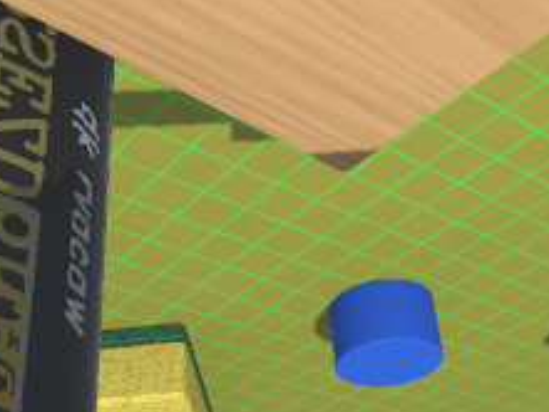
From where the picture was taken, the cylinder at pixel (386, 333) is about 31.8 centimeters away.
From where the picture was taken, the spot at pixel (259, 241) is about 30.5 centimeters away.
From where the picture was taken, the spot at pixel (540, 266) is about 33.1 centimeters away.
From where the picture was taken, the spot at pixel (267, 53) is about 16.6 centimeters away.
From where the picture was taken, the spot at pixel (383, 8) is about 15.9 centimeters away.
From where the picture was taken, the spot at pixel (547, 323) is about 36.8 centimeters away.
